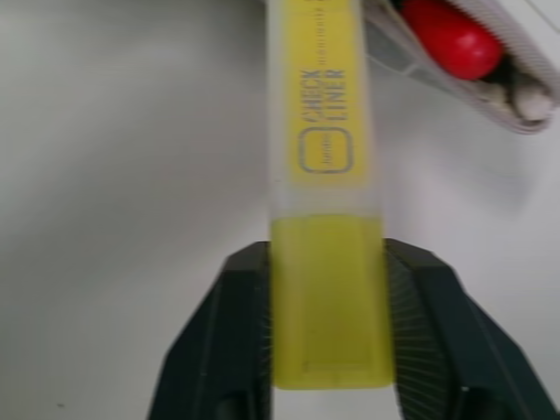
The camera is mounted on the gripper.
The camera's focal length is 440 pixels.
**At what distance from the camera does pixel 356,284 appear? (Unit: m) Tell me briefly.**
0.087 meters or so.

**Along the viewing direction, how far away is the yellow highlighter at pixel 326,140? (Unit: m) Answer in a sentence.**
I'd estimate 0.098 meters.

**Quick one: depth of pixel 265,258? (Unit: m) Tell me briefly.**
Roughly 0.086 meters from the viewpoint.

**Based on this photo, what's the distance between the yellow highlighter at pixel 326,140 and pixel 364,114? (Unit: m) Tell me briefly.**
Around 0.012 meters, point to point.

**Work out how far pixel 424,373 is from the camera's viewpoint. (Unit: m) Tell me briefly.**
Looks like 0.066 meters.

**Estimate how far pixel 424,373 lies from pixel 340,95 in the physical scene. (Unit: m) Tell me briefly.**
Roughly 0.064 meters.

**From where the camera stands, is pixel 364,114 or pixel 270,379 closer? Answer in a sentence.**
Pretty sure it's pixel 270,379.

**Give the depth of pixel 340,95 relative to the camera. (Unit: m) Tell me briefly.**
Approximately 0.103 meters.

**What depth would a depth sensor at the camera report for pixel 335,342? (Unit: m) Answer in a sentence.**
It's roughly 0.084 meters from the lens.

